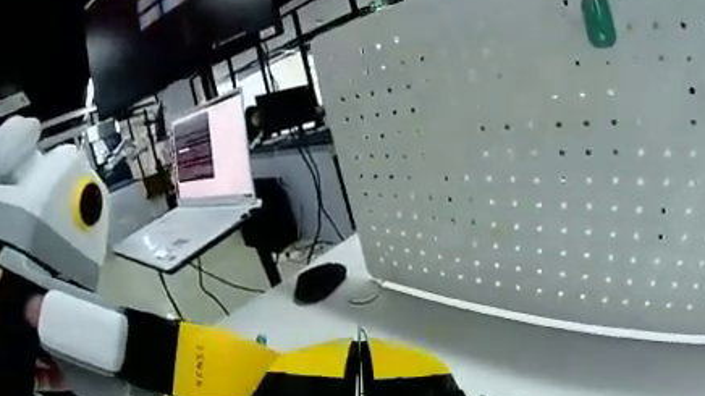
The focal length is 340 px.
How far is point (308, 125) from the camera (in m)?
3.09
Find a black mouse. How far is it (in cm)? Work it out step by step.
Location: (319, 282)
Edge pixels: (292, 295), (345, 269)
Size in the image = √((345 − 292)² + (295 − 269)²) = 59 px
Actual size ≈ 9.7 cm
Depth = focal length × actual size / size in the image = 340 × 9.7 / 59 = 55.9 cm
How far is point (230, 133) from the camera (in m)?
0.70
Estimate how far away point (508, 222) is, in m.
0.33
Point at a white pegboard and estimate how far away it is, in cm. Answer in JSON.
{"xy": [534, 202], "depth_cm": 30.0}
